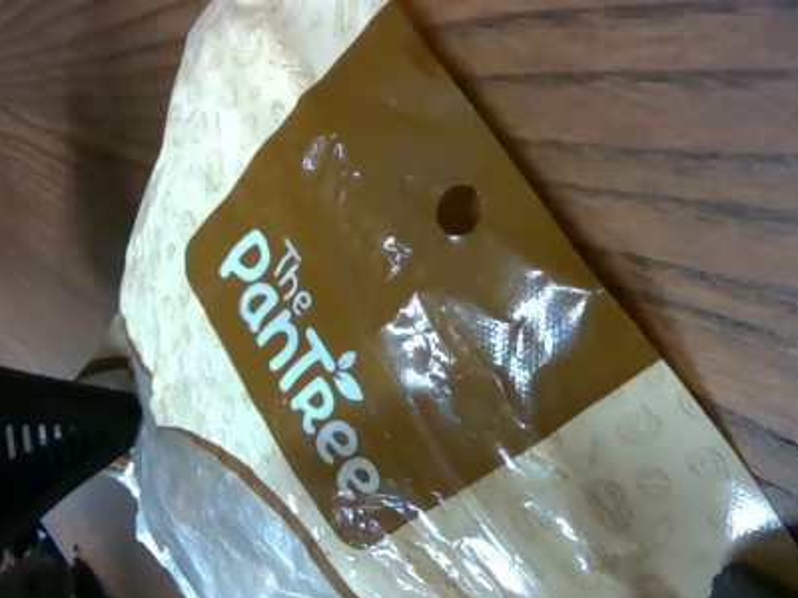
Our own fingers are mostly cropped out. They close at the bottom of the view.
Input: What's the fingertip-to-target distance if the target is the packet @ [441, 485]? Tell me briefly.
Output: About 22 mm straight-line.
